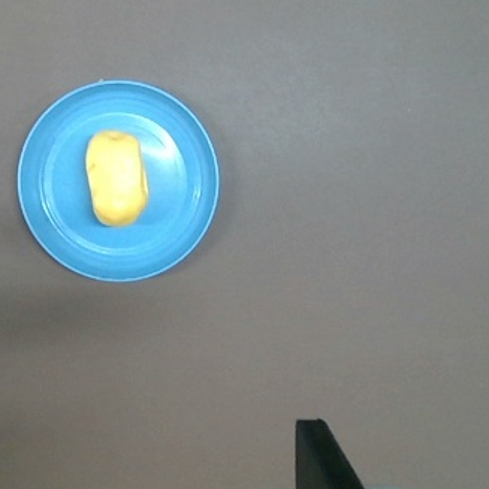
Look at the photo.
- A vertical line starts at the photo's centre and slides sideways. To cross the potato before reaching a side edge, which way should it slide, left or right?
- left
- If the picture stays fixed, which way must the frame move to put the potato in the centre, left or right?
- left
